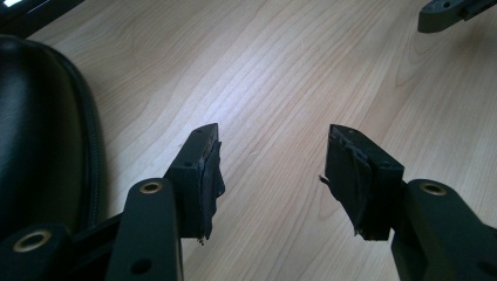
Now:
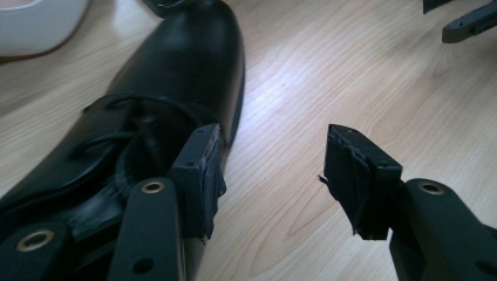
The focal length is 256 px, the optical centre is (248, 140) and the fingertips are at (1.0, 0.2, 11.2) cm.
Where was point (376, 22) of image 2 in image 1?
[312, 21]
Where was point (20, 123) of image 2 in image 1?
out of view
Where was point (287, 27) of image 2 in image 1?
[183, 49]
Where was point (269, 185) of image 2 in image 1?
out of view
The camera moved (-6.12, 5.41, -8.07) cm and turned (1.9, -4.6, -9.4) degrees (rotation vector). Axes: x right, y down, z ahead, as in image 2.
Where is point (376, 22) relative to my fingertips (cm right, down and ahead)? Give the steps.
Match in image 1: (312, 21)
Lens distortion: small, but the parallax is too slight for a reliable depth
Depth by eye ≈ 28.9 cm
Right of the camera ≈ 14.7 cm
Down from the camera ≈ -13.5 cm
From the fingertips = (right, down, depth) - fingertips = (14.7, -13.5, 28.9) - (1.0, 0.2, 11.2) = (13.7, -13.7, 17.7) cm
Would the fingertips close on that exact spot? no
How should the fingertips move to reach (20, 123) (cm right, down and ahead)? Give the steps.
Match in image 1: out of view, so can't triangulate
Depth by eye ≈ 18.7 cm
Right of the camera ≈ -16.9 cm
Down from the camera ≈ -1.3 cm
From the fingertips = (right, down, depth) - fingertips = (-16.9, -1.3, 18.7) - (1.0, 0.2, 11.2) = (-17.9, -1.5, 7.5) cm
Would the fingertips close on that exact spot? no
